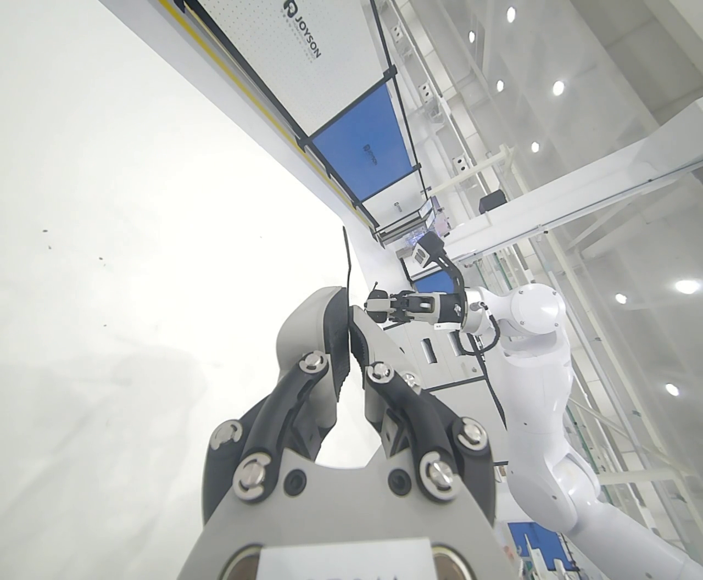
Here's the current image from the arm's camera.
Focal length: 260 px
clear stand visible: Nope
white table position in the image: (138, 219)
